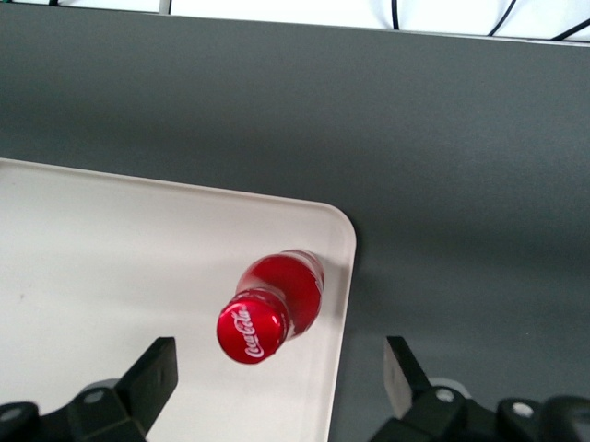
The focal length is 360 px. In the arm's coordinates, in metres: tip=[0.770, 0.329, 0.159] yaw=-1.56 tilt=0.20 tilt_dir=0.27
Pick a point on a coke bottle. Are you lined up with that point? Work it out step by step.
Coke bottle: pixel (273, 308)
Going straight down, the gripper lands at: (277, 343)
Gap right in the image ≈ 0.000 m
Gap up in the image ≈ 0.017 m
Image right, in the arm's axes = (cos(yaw), sin(yaw)) = (cos(-1.56), sin(-1.56)) = (0.011, -1.000)
Image up, in the arm's axes = (-sin(yaw), cos(yaw)) = (1.000, 0.011)
Move = gap right × image right + gap up × image up = 0.000 × (0.011, -1.000) + 0.017 × (1.000, 0.011) = (0.017, 0.000) m
New position = tip + move = (0.770, 0.329) + (0.017, 0.000) = (0.787, 0.329) m
Length of the move = √(0.017² + 0.000²) = 0.017 m
Lined up (within 0.02 m)? 0.017 < 0.02, so yes
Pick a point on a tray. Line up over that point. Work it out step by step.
Tray: pixel (115, 262)
Going straight down, the gripper lands at: (277, 343)
Gap right in the image ≈ -0.174 m
Gap up in the image ≈ 0.029 m
Image right, in the arm's axes = (cos(yaw), sin(yaw)) = (cos(-1.56), sin(-1.56)) = (0.011, -1.000)
Image up, in the arm's axes = (-sin(yaw), cos(yaw)) = (1.000, 0.011)
Move = gap right × image right + gap up × image up = -0.174 × (0.011, -1.000) + 0.029 × (1.000, 0.011) = (0.027, 0.174) m
New position = tip + move = (0.770, 0.329) + (0.027, 0.174) = (0.797, 0.503) m
Length of the move = √(0.027² + 0.174²) = 0.176 m
Lined up before the move (within 0.02 m)? 0.176 ≥ 0.02, so no
